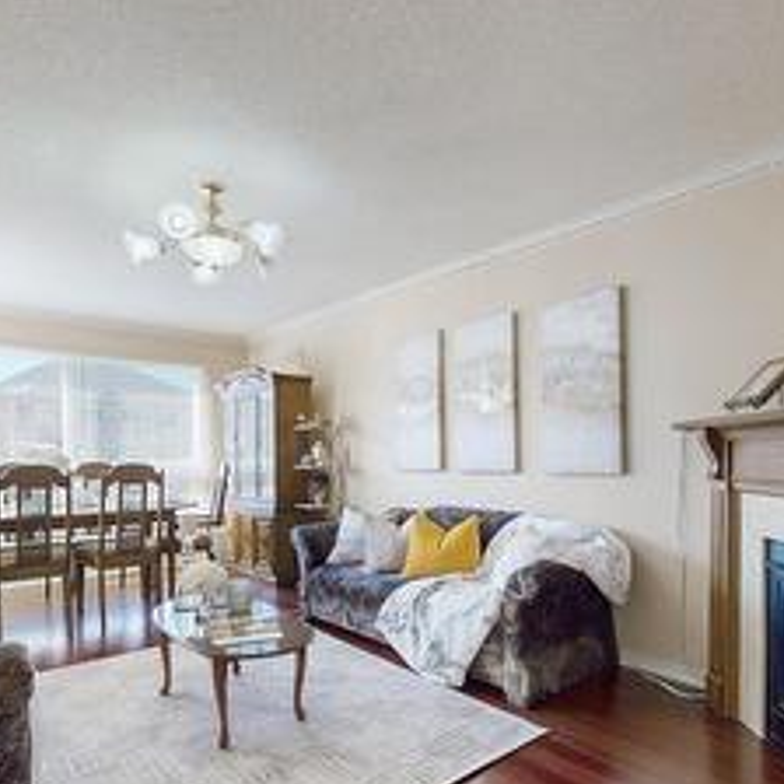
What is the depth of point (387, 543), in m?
4.16
